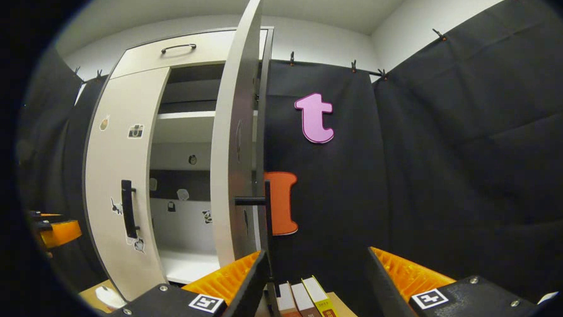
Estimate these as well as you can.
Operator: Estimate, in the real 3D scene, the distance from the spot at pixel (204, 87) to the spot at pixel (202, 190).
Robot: approx. 41.0 cm
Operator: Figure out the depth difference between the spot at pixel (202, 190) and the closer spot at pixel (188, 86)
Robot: approx. 11.7 cm
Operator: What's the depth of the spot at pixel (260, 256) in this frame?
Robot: approx. 14.5 cm
